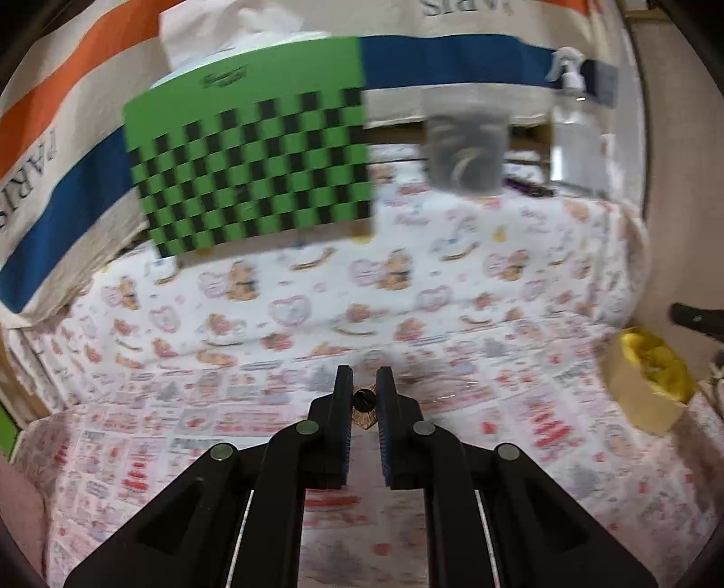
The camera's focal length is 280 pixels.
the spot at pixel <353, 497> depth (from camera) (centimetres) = 15.1
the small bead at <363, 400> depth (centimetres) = 11.6
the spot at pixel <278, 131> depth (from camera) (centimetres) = 14.4
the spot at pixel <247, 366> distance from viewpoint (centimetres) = 26.5
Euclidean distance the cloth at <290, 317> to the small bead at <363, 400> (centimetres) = 14.4
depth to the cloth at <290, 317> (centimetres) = 24.2
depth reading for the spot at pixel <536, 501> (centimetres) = 4.4
